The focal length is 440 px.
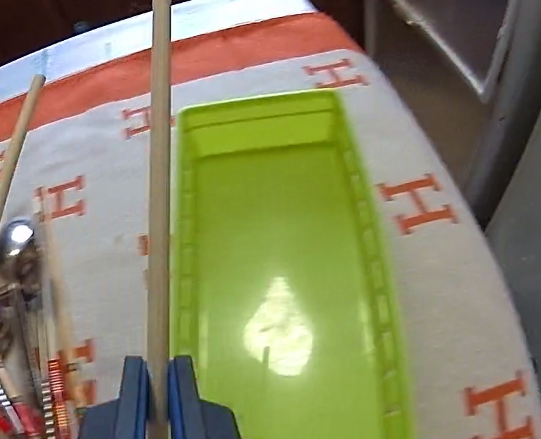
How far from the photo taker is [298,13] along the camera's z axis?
456mm

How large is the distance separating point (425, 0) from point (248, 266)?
764 millimetres

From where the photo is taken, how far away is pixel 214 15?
1.553 ft

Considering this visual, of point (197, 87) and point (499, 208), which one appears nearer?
point (197, 87)

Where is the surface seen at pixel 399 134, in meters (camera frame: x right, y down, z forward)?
(0.106, -0.068, 0.334)

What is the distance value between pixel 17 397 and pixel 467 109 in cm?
84.5

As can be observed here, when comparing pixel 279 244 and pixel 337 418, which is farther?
pixel 279 244

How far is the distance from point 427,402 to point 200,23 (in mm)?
442

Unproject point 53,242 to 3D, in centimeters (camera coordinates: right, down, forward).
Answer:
(-16.4, 1.6, 29.9)

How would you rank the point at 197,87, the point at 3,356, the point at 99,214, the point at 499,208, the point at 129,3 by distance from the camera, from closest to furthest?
1. the point at 3,356
2. the point at 99,214
3. the point at 197,87
4. the point at 499,208
5. the point at 129,3

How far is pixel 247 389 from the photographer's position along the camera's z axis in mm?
230

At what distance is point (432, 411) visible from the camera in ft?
0.711

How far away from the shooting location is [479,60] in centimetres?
65.9

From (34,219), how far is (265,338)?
213 mm

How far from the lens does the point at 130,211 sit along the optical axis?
31.0 centimetres

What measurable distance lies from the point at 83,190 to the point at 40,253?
6.5cm

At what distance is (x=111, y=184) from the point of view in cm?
32.7

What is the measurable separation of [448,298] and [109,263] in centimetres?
23.0

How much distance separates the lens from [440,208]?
0.292 meters

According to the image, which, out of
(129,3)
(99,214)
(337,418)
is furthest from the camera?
(129,3)

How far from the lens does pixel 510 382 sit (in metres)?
0.220

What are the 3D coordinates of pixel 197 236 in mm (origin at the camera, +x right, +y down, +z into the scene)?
(-50, 11, 289)

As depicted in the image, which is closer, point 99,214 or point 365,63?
point 99,214
